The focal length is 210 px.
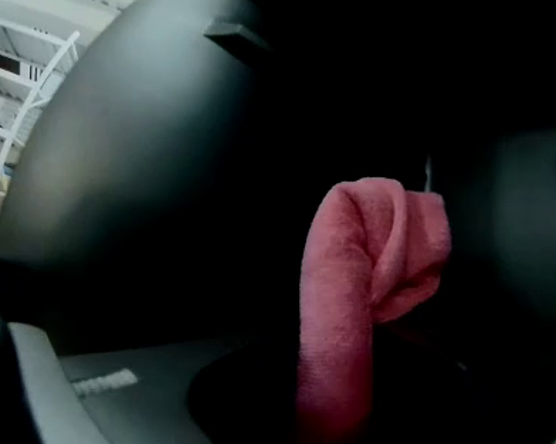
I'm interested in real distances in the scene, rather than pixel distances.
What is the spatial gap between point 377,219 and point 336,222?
19mm

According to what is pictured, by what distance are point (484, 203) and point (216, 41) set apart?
0.838ft

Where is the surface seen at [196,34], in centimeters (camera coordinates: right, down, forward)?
(-5.8, -11.3, 10.9)

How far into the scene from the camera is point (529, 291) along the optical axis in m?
0.091

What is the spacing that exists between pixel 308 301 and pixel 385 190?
0.058 metres

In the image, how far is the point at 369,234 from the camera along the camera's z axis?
0.082 m

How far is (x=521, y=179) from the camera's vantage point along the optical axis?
0.359 ft

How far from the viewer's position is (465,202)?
156 mm

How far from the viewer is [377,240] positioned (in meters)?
0.081

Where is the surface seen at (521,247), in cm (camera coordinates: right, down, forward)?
(19.4, 2.5, 10.4)

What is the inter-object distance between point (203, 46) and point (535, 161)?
280 millimetres

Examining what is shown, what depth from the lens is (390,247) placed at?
0.079 metres

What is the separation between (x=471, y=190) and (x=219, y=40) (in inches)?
9.76

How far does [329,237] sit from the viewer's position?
80mm

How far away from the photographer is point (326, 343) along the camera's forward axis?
6.6cm

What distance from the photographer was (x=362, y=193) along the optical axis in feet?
0.289

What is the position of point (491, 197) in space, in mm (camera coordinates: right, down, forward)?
(193, -21, 134)
